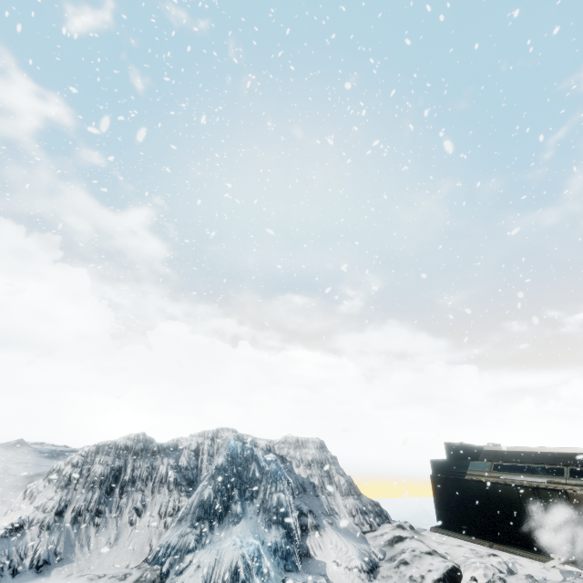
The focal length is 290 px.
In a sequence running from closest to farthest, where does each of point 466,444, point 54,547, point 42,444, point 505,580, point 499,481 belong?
1. point 505,580
2. point 54,547
3. point 499,481
4. point 466,444
5. point 42,444

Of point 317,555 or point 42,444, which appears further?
point 42,444

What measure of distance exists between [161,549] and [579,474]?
24185 millimetres

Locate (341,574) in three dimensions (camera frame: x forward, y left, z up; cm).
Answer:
(1266, -216, -1228)

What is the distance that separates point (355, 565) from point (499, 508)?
8693 millimetres

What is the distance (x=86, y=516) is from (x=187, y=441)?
737cm

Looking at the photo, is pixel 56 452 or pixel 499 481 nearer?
pixel 499 481

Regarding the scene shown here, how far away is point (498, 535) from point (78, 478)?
72.7 ft

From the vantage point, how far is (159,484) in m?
16.7

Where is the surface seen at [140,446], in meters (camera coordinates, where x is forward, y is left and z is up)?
(17.97, 9.29, -9.57)

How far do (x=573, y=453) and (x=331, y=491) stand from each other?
540 inches

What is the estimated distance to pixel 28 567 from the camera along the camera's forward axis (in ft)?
37.1

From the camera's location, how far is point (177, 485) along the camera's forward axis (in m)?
17.0

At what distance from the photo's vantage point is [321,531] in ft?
50.6

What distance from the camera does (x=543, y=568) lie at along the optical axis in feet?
40.6

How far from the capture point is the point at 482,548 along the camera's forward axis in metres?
14.7

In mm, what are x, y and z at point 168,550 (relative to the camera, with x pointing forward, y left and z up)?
(12375, 5240, -11002)

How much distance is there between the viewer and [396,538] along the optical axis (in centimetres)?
1524

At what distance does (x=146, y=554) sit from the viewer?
43.8ft

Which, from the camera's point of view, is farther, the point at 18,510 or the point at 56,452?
the point at 56,452

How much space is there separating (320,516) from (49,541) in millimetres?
12929

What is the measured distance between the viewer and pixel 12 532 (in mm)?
12289

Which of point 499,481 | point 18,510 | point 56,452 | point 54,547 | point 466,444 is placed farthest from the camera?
point 56,452
